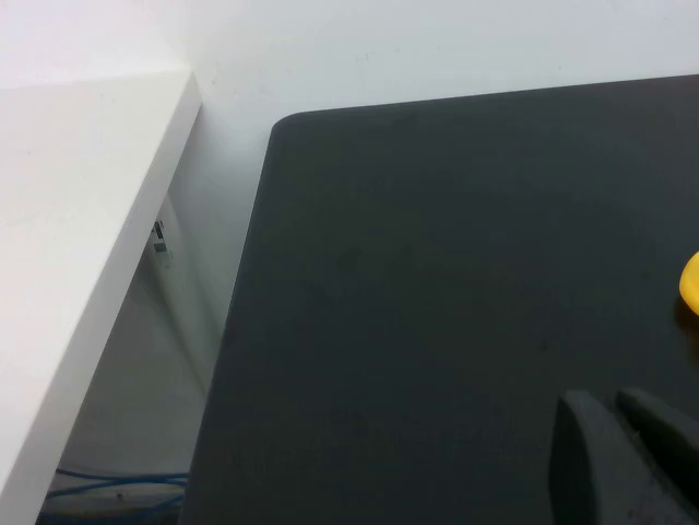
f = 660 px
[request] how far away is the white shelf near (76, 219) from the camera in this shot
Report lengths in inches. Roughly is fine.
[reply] 16
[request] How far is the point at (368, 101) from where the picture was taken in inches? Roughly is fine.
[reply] 22
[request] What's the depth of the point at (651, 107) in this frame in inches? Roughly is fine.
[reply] 20
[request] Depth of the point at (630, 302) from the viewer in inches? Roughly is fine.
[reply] 15
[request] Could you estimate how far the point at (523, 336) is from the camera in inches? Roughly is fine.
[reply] 14
